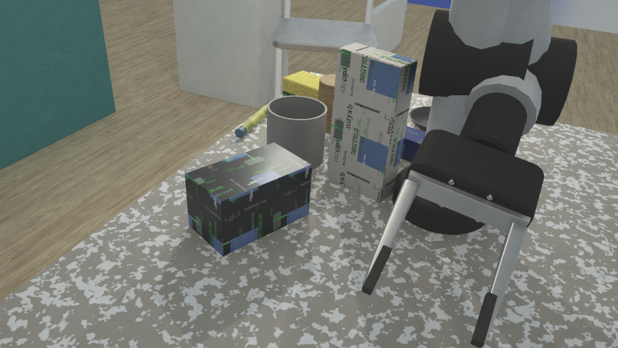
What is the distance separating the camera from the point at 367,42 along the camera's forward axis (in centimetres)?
205.4

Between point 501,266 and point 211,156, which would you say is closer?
point 501,266

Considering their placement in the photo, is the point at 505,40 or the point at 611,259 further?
the point at 611,259

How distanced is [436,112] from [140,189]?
150.2cm

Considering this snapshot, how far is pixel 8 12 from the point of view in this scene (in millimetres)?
1771

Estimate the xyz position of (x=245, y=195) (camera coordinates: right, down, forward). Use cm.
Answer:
(-6.7, 2.3, 52.7)

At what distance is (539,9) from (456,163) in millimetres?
180

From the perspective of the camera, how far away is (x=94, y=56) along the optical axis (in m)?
2.187

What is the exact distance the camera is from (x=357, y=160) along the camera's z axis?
65.0 cm

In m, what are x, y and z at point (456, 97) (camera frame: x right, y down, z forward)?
(0.162, -0.083, 0.540)

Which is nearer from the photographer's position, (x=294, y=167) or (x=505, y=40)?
(x=505, y=40)

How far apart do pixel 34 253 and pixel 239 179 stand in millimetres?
1260

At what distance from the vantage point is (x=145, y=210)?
1.997ft

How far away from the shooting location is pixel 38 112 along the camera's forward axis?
78.57 inches

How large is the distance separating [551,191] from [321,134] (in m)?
0.337

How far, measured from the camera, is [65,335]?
442 millimetres

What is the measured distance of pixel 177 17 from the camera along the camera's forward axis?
8.108 ft
